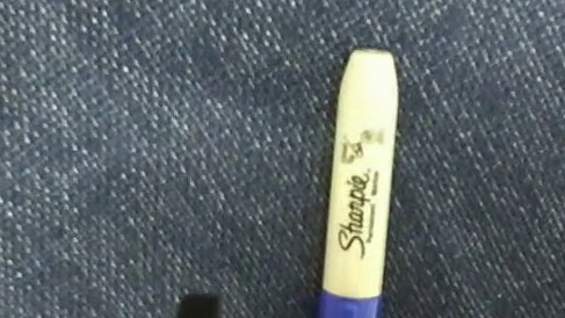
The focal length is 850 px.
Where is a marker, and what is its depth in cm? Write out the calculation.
Location: (370, 85)
Endpoints: (328, 229), (385, 234)
Span in pixels = sqrt((385 - 328)**2 + (234 - 229)**2) = 57 px
Physical span ~ 2.0 cm
Distance from the camera = focal length * physical span / span in pixels = 850 * 2.0 / 57 = 29.8 cm
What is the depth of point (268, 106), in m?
0.296
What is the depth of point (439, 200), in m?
0.302
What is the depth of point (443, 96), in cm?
28.9
